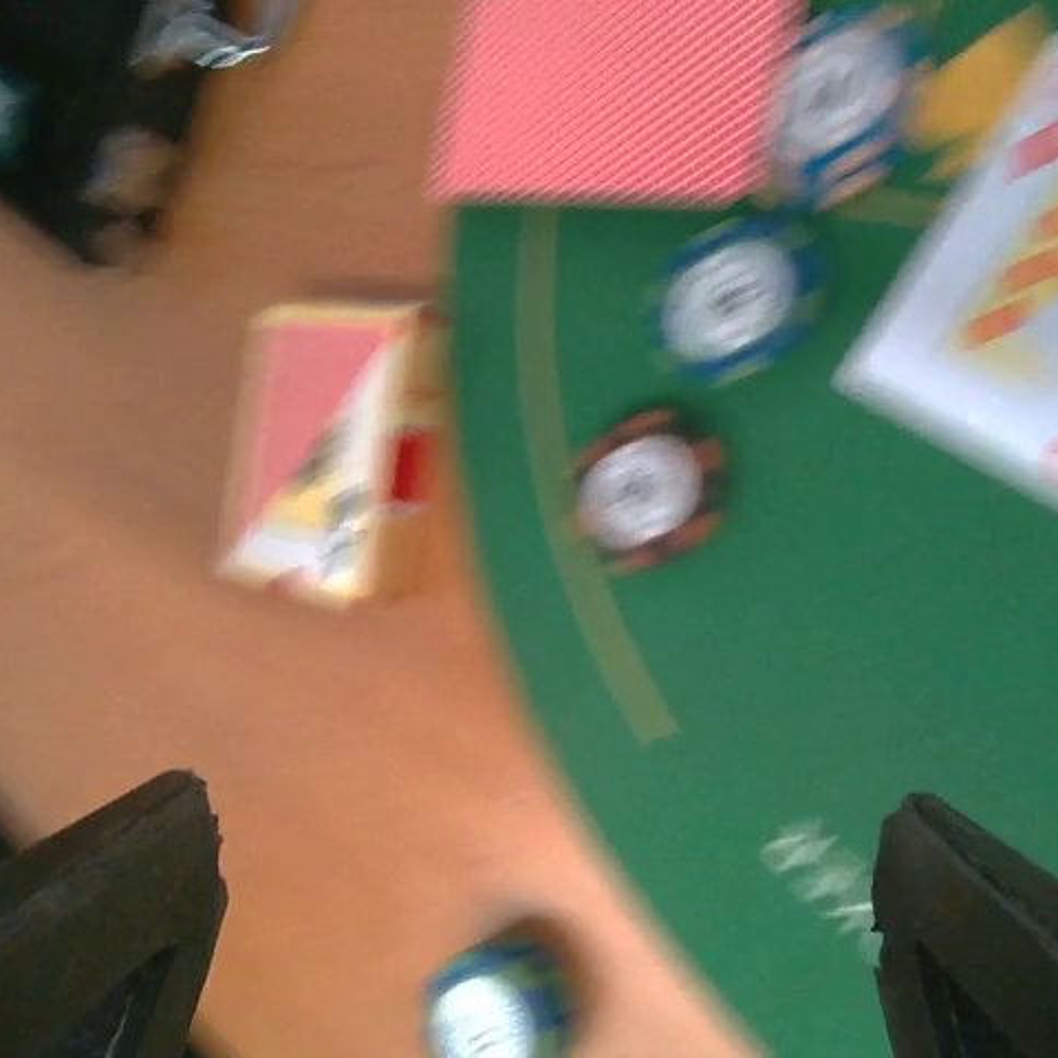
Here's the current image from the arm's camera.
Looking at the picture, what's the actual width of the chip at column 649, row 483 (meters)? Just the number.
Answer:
0.043
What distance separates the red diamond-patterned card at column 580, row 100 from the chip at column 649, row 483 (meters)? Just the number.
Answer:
0.111
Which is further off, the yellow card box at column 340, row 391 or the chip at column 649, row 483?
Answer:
yellow card box
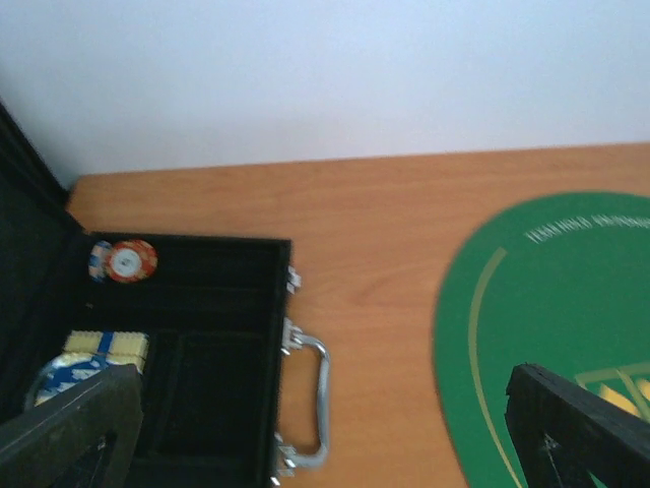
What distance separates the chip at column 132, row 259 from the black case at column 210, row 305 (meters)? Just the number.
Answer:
0.090
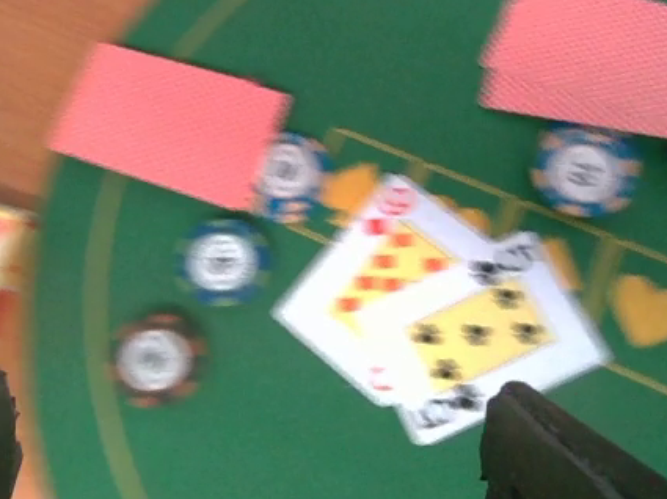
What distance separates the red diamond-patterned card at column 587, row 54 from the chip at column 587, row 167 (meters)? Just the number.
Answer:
0.060
